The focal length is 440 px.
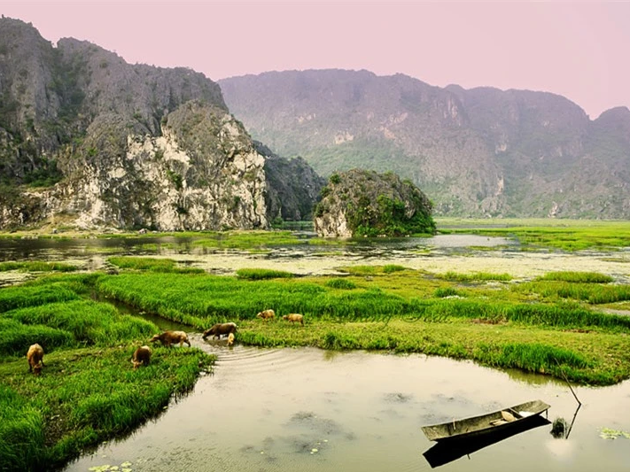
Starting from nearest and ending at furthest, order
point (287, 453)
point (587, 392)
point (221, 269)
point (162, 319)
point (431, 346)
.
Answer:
point (287, 453)
point (587, 392)
point (431, 346)
point (162, 319)
point (221, 269)

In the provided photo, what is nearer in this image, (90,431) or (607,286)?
(90,431)

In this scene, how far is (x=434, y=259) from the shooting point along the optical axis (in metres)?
53.0

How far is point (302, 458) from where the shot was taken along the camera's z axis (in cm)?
1001

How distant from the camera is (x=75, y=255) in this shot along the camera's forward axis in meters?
58.9

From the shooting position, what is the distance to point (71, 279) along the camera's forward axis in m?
34.9

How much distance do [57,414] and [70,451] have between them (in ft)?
5.41

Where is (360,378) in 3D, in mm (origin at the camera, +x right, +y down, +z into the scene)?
(1578, 4989, 15302)

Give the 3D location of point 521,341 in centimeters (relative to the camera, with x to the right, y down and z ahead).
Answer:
(869, 445, 1841)

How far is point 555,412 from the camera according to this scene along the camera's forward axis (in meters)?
12.5

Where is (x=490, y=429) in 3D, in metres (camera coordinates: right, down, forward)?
(4.35, 4.79, 10.84)

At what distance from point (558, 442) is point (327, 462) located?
19.4 ft

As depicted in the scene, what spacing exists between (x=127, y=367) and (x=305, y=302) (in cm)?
1170

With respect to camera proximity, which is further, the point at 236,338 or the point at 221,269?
the point at 221,269

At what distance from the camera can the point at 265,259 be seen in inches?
2117

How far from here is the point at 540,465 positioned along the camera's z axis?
9.94 metres

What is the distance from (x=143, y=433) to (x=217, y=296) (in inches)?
638

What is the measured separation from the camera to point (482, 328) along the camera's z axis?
21363 mm

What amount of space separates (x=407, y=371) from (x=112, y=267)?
1472 inches

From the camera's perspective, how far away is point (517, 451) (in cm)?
1056

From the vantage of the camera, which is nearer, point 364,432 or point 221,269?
point 364,432

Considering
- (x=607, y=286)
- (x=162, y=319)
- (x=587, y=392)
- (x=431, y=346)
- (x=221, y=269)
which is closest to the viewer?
(x=587, y=392)

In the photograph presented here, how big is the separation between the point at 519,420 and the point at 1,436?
39.4ft
